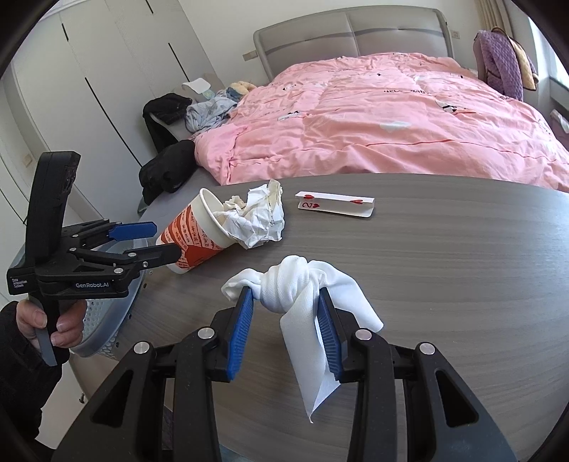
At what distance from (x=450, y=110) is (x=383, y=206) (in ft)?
2.00

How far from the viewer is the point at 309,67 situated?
1.42 meters

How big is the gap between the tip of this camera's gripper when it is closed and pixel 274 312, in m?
0.01

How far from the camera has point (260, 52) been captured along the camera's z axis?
5.135 feet

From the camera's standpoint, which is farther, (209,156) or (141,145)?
(141,145)

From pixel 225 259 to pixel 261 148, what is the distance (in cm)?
48.9

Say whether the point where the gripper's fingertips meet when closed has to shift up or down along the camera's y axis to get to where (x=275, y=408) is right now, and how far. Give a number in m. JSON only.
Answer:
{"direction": "down", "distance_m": 0.088}

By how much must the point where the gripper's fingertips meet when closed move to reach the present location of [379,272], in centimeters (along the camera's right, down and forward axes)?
(7.8, -0.8, 3.9)

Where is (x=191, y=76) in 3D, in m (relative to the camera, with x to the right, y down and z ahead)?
(-0.977, -1.693, 1.677)

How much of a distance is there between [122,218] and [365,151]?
1590mm

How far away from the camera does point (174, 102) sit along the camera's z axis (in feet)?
4.12

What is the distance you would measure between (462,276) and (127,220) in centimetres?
175.6

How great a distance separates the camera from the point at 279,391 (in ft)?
0.43

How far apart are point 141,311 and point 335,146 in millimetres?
519

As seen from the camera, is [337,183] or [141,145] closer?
[337,183]

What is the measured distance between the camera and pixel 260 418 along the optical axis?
12.1 centimetres

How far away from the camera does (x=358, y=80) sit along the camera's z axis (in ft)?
2.89

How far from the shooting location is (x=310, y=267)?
4.70 inches

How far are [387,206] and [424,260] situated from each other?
0.07 metres

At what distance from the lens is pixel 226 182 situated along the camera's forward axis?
581 millimetres

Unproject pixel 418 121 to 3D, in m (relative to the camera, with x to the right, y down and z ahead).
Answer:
(0.354, -0.309, 0.439)

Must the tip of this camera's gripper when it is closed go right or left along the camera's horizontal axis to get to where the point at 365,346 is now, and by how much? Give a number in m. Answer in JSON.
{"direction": "right", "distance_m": 0.028}

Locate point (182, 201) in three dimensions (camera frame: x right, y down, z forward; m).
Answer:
(-0.348, -0.123, 0.677)

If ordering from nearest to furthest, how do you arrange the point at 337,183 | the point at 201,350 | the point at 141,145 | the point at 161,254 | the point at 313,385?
the point at 201,350
the point at 313,385
the point at 161,254
the point at 337,183
the point at 141,145

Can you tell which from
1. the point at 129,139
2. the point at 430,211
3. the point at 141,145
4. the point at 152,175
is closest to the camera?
the point at 430,211

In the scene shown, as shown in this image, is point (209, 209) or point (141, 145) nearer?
point (209, 209)

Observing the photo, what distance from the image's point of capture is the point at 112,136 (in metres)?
1.09
